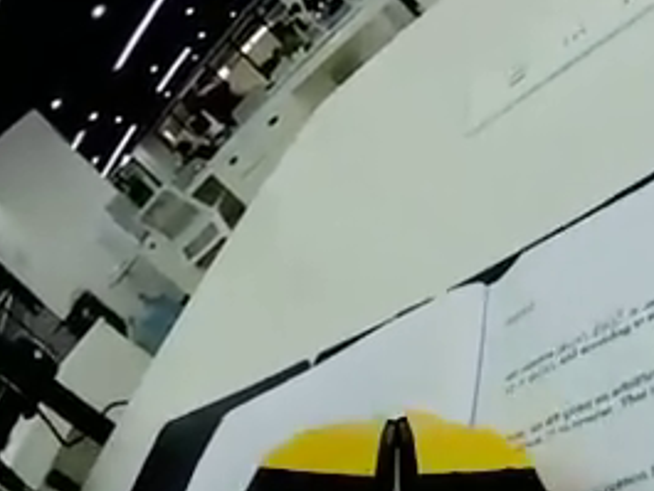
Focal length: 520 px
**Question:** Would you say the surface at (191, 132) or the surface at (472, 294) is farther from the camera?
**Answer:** Of the surface at (191, 132) and the surface at (472, 294), the more distant from the viewpoint is the surface at (191, 132).

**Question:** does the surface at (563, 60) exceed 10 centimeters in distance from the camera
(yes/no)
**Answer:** yes

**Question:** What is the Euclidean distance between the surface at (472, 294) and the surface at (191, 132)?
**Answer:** Measured in 3D, the distance from the surface at (472, 294) to the surface at (191, 132) is 528.9 centimeters.

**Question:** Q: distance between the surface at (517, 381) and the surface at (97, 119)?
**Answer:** Measured point to point, the surface at (517, 381) and the surface at (97, 119) are 573.7 centimeters apart.

